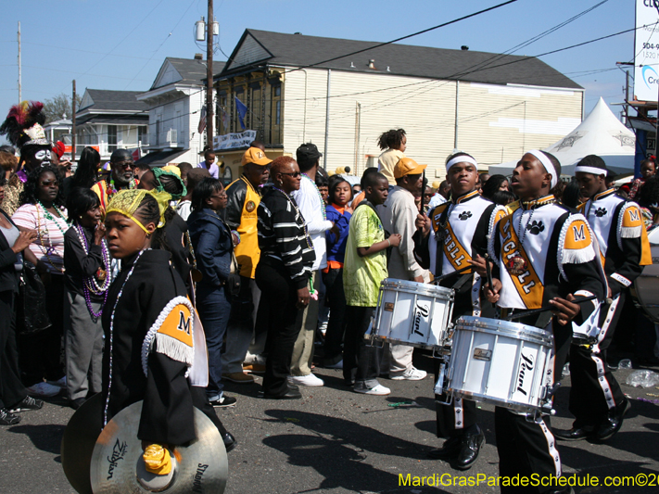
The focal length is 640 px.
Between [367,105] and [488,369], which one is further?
[367,105]

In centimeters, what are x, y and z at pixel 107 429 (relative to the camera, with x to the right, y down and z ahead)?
(-96, 79, 277)

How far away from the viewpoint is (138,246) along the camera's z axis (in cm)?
313

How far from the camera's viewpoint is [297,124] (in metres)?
37.6

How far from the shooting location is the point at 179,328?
2.85m

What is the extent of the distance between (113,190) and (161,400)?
16.0 ft

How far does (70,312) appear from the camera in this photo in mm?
5395

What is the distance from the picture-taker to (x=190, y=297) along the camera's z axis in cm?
491

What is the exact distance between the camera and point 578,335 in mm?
4598

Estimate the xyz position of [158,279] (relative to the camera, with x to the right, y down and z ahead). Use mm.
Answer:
(-785, 148, 2933)

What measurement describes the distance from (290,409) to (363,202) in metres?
2.14

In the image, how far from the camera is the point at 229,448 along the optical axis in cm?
473

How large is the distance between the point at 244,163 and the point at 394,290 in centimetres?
279

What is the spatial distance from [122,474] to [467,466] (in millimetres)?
2589

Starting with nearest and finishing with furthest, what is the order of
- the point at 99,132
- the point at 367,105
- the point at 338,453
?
the point at 338,453 → the point at 367,105 → the point at 99,132

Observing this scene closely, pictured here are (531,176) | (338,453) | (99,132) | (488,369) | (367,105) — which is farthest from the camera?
(99,132)

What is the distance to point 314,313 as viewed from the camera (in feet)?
21.6

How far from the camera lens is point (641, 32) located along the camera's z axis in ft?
55.5

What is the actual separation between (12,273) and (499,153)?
40116mm

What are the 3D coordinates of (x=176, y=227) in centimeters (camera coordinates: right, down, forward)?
(-121, -15, 507)

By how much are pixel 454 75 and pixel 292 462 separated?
129ft

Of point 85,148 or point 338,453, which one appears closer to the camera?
point 338,453

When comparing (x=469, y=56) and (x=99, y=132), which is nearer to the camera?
(x=469, y=56)
